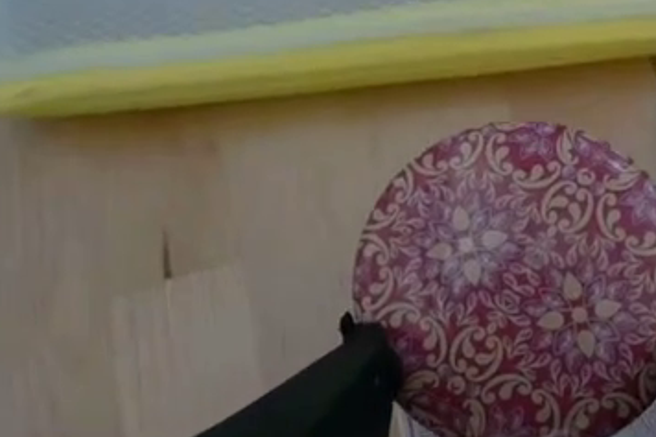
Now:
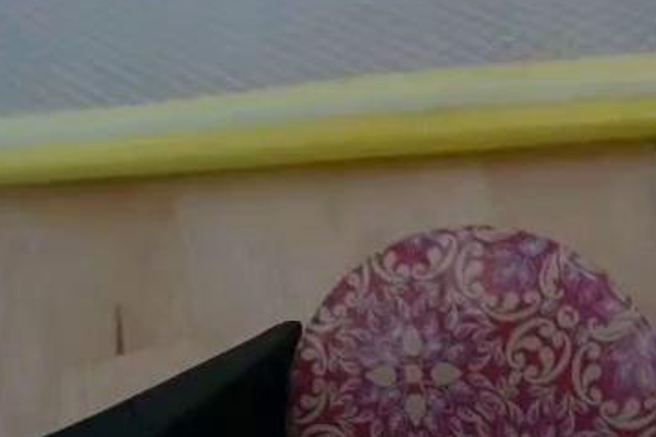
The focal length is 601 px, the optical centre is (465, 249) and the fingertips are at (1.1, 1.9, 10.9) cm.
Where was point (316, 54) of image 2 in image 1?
out of view
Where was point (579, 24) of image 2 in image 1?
out of view
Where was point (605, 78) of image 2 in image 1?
[611, 9]
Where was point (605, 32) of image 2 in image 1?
out of view
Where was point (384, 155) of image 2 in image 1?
[415, 83]
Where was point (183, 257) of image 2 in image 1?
[228, 185]
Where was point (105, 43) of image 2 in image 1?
out of view
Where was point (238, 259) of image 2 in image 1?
[282, 185]
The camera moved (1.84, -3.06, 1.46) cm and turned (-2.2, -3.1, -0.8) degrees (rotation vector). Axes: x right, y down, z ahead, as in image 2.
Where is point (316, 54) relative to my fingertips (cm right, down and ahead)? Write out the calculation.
In image 1: out of view, so can't triangulate
Estimated depth ≈ 15.4 cm
Right of the camera = (x − centre x) × depth ÷ focal length = (316 − 465) × 15.4 ÷ 601 = -3.8 cm
Down from the camera = (y − centre y) × depth ÷ focal length = (54 − 249) × 15.4 ÷ 601 = -5.0 cm
Offset = (right, down, depth) − fingertips = (-3.8, -5.0, 15.4) − (1.1, 1.9, 10.9) = (-4.9, -6.9, 4.5) cm
Between the fingers? no
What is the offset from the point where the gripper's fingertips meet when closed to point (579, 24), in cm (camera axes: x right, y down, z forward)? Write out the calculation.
In image 1: out of view, so can't triangulate
Estimated depth ≈ 14.7 cm
Right of the camera = (x − centre x) × depth ÷ focal length = (579 − 465) × 14.7 ÷ 601 = 2.8 cm
Down from the camera = (y − centre y) × depth ÷ focal length = (24 − 249) × 14.7 ÷ 601 = -5.5 cm
Offset = (right, down, depth) − fingertips = (2.8, -5.5, 14.7) − (1.1, 1.9, 10.9) = (1.7, -7.4, 3.8) cm
Between the fingers? no
